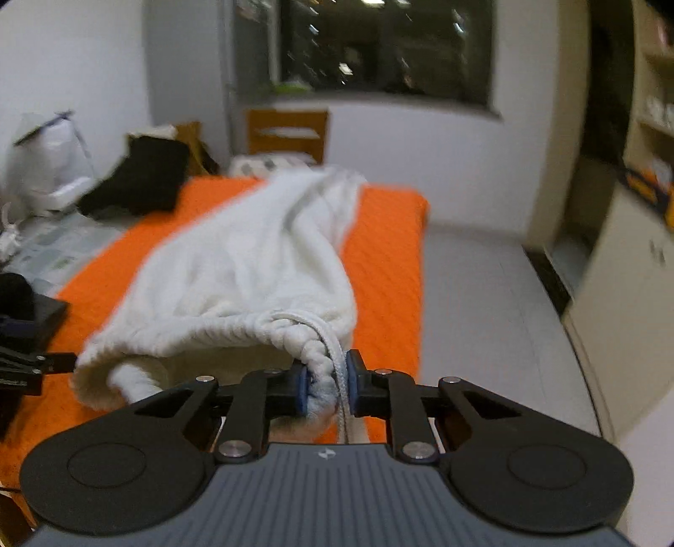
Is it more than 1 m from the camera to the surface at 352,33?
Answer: yes
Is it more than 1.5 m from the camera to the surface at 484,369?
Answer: no
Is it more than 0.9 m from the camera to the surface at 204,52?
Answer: yes
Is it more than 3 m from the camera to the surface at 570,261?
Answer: no
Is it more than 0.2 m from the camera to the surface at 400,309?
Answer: yes
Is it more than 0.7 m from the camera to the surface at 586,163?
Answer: yes
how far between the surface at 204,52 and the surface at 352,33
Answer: About 0.92 m.
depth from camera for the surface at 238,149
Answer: The depth is 1.49 m.
